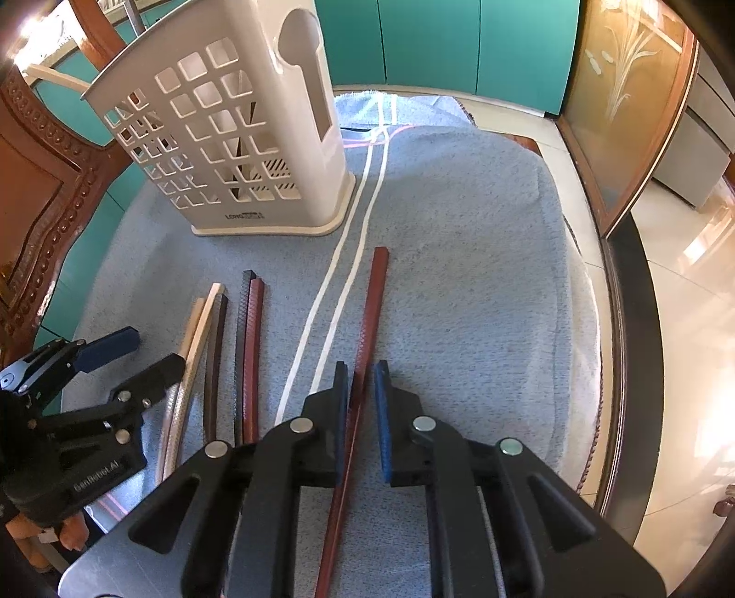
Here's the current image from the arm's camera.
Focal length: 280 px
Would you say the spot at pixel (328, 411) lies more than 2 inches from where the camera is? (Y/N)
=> Y
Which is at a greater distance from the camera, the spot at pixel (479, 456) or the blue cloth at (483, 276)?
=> The blue cloth at (483, 276), I'd say.
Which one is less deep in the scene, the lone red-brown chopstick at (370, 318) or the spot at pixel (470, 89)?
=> The lone red-brown chopstick at (370, 318) sits closer.
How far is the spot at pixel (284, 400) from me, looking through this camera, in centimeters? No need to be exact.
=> The depth is 13 centimeters.
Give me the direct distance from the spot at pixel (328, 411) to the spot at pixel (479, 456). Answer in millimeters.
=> About 50 millimeters.
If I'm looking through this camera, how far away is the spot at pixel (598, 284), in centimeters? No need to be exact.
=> Roughly 57 centimeters.
